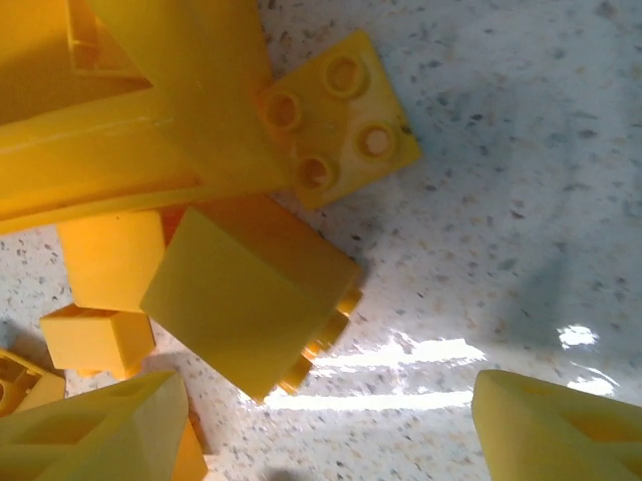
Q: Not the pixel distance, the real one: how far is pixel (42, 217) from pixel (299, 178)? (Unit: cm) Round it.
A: 6
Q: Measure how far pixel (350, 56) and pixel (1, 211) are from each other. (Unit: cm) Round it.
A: 9
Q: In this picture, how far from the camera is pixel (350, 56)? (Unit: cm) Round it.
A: 8
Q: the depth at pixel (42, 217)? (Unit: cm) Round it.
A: 9
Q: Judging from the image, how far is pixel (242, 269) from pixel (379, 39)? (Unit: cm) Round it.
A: 6
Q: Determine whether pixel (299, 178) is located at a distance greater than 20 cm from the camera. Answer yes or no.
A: no
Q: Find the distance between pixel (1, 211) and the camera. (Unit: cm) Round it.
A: 9
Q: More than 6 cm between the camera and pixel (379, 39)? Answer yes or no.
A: yes
